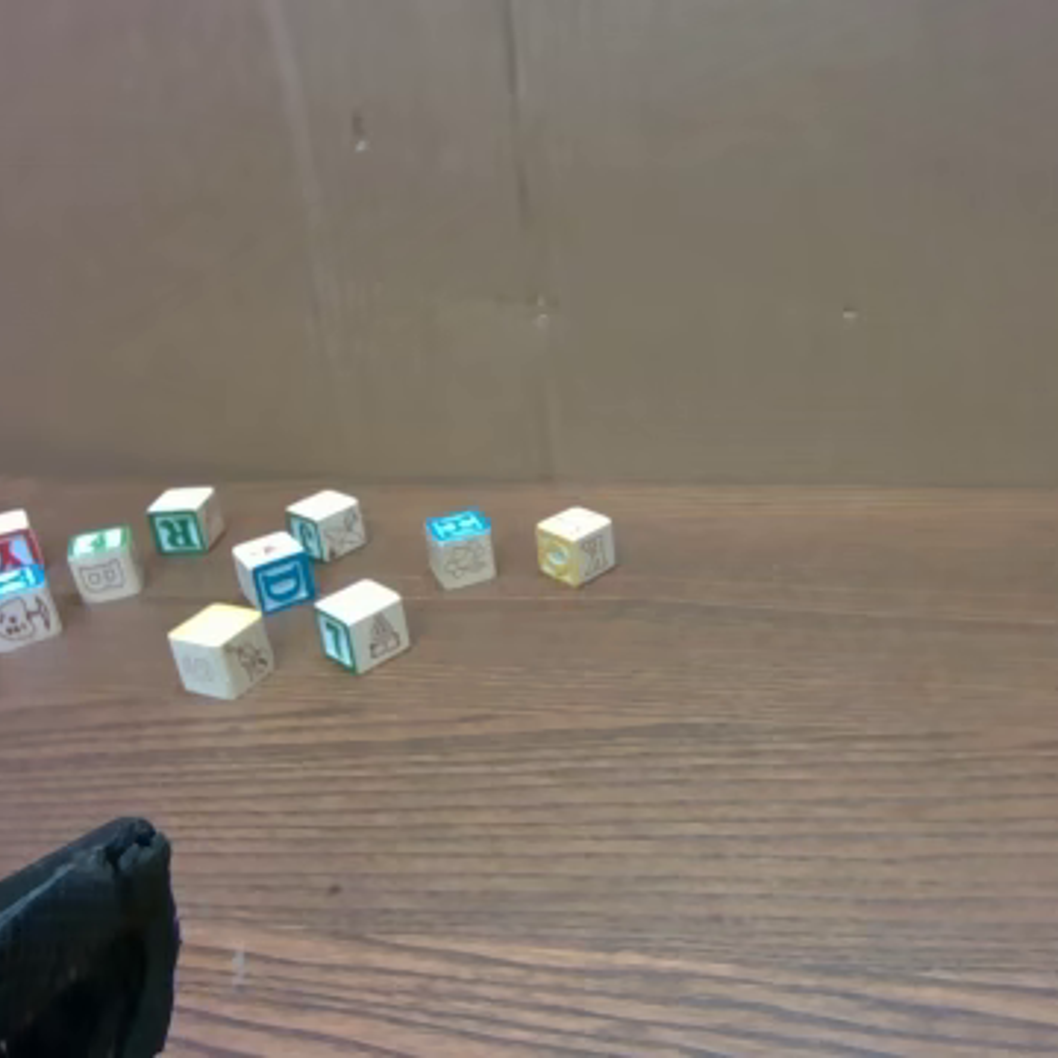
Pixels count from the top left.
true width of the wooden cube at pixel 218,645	3.9 centimetres.
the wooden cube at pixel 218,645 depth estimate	42.9 centimetres.
